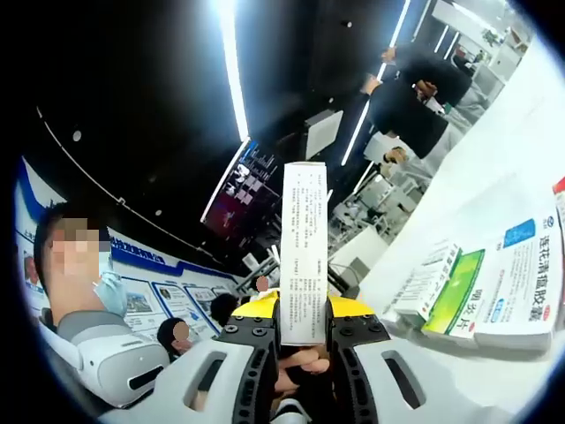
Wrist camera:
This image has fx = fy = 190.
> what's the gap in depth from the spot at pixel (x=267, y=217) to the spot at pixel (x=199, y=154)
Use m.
My estimate is 1.07 metres.
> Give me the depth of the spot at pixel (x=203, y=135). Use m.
Estimated at 1.97 metres.
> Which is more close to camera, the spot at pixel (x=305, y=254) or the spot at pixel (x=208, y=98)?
The closer one is the spot at pixel (x=305, y=254).
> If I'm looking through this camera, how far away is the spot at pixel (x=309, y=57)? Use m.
2.03 metres or so.
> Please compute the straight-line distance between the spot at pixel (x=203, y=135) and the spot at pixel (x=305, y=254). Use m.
That's roughly 2.43 metres.
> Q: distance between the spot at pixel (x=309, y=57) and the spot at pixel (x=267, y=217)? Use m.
My estimate is 2.54 metres.
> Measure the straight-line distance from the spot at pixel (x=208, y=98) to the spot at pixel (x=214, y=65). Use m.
My estimate is 0.40 metres.
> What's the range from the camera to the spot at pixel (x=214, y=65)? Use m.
Somewhere near 1.32 metres.
